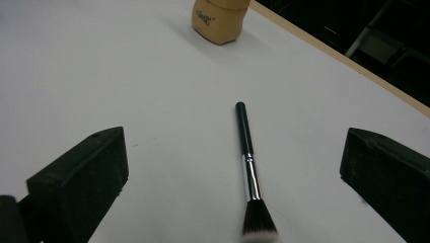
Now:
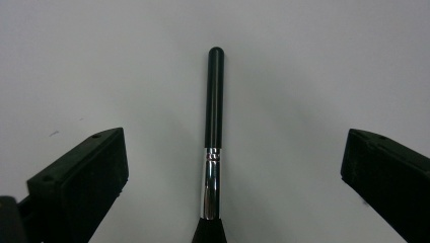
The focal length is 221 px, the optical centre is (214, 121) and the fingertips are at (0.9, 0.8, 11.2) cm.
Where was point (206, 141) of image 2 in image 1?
[242, 150]
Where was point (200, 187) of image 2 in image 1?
[243, 183]
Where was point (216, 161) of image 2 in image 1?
[252, 162]
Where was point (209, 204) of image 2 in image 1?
[253, 188]
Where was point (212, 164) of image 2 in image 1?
[251, 163]
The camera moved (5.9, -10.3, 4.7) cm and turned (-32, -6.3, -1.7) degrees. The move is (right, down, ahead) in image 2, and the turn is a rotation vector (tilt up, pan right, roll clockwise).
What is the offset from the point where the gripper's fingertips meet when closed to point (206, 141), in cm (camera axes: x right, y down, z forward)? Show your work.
In image 1: (242, 150)
Lens distortion: small
Corrected for the turn = (242, 150) rotated by (32, 6.3, 1.7) degrees = (273, 21)
Parallax in y = 21 − 141 = -120 px
Pixels from centre = 21 − 121 = -100 px
Depth = (focal length × move down − pixels from centre × move ahead) ÷ parallax = (221 × (-10.3) − (-100) × 4.7) ÷ (-120) = (-2276.3 − (-470)) ÷ (-120) = -1806.3 ÷ (-120) = 15.1 cm
Right of the camera = (x − centre x) × depth ÷ focal length = (206 − 214) × 15.1 ÷ 221 = -0.5 cm
Down from the camera = (y − centre y) × depth ÷ focal length = (141 − 121) × 15.1 ÷ 221 = 1.4 cm
From the fingertips = (right, down, depth) − fingertips = (-0.5, 1.4, 15.1) − (0.9, 0.8, 11.2) = (-1.4, 0.6, 3.9) cm
Would closing now pinch that exact spot? no
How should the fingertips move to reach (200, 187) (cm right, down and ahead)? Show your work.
In image 1: (243, 183)
Lens distortion: small
Corrected for the turn = (243, 183) rotated by (32, 6.3, 1.7) degrees = (269, 57)
Parallax in y = 57 − 187 = -130 px
Pixels from centre = 57 − 121 = -64 px
Depth = (focal length × move down − pixels from centre × move ahead) ÷ parallax = (221 × (-10.3) − (-64) × 4.7) ÷ (-130) = (-2276.3 − (-300.8)) ÷ (-130) = -1975.5 ÷ (-130) = 15.2 cm
Right of the camera = (x − centre x) × depth ÷ focal length = (200 − 214) × 15.2 ÷ 221 = -1.0 cm
Down from the camera = (y − centre y) × depth ÷ focal length = (187 − 121) × 15.2 ÷ 221 = 4.5 cm
From the fingertips = (right, down, depth) − fingertips = (-1.0, 4.5, 15.2) − (0.9, 0.8, 11.2) = (-1.9, 3.7, 4.0) cm
Would closing now pinch that exact spot? no
